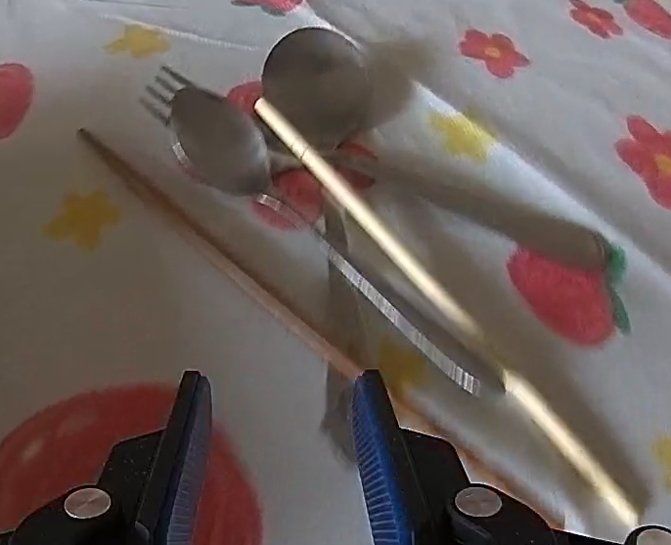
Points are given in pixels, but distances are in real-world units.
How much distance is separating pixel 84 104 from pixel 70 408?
0.398 ft

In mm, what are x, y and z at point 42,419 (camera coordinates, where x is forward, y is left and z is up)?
(153, 82, -43)

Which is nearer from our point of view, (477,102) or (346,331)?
(346,331)

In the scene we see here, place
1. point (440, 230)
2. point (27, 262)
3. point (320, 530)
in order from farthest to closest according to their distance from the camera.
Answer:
point (440, 230), point (27, 262), point (320, 530)

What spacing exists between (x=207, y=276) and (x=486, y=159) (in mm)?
118

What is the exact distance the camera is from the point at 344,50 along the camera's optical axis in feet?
0.737

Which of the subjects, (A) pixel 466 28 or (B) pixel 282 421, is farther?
(A) pixel 466 28

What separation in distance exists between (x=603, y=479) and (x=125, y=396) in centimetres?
14.7

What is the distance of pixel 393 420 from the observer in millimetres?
106

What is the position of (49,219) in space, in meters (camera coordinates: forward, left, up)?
(0.185, 0.096, 0.017)

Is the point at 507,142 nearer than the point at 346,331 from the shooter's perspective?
No

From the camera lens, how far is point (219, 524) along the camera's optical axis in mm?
149

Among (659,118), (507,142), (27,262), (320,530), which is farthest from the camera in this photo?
(659,118)

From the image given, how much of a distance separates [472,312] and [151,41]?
0.566ft

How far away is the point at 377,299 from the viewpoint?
190 millimetres

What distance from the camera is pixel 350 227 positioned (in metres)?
0.203

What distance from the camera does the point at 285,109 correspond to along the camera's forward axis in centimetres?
21.5

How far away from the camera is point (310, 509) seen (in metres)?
0.155

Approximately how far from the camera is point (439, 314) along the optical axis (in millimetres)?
191

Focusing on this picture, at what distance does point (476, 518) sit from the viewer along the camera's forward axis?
0.258 ft

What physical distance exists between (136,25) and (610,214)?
0.718ft

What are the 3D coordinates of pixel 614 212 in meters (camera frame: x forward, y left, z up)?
(0.228, -0.115, 0.023)
